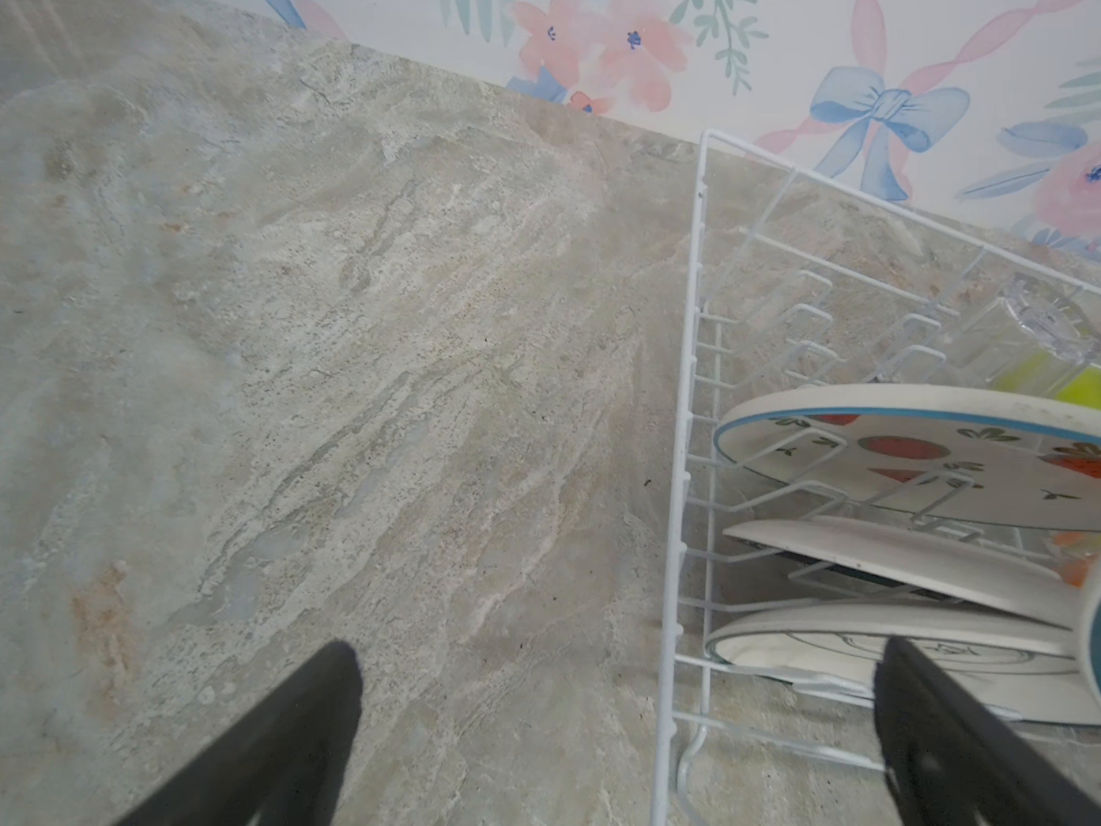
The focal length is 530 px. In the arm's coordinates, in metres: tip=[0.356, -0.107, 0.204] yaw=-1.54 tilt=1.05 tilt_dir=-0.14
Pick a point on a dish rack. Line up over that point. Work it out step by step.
Dish rack: pixel (828, 280)
Spot straight below the gripper: (496, 705)
Offset right in the image ≈ 0.249 m
Offset up in the image ≈ 0.292 m
Image right, in the arm's axes = (cos(yaw), sin(yaw)) = (cos(-1.54), sin(-1.54)) = (0.031, -1.000)
Image up, in the arm's axes = (-sin(yaw), cos(yaw)) = (1.000, 0.031)
Move = offset right × image right + offset up × image up = 0.249 × (0.031, -1.000) + 0.292 × (1.000, 0.031) = (0.300, -0.240) m
New position = tip + move = (0.356, -0.107) + (0.300, -0.240) = (0.656, -0.347) m
Distance to move = √(0.300² + (-0.240)²) = 0.384 m
Lined up already (within 0.02 m)? 0.384 ≥ 0.02, so no
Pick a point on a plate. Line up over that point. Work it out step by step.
Plate: pixel (865, 435)
Spot straight below the gripper: (496, 705)
Offset right in the image ≈ 0.157 m
Offset up in the image ≈ 0.103 m
Image right, in the arm's axes = (cos(yaw), sin(yaw)) = (cos(-1.54), sin(-1.54)) = (0.031, -1.000)
Image up, in the arm's axes = (-sin(yaw), cos(yaw)) = (1.000, 0.031)
Move = offset right × image right + offset up × image up = 0.157 × (0.031, -1.000) + 0.103 × (1.000, 0.031) = (0.108, -0.154) m
New position = tip + move = (0.356, -0.107) + (0.108, -0.154) = (0.464, -0.261) m
Distance to move = √(0.108² + (-0.154)²) = 0.188 m
Lined up already (within 0.02 m)? 0.188 ≥ 0.02, so no
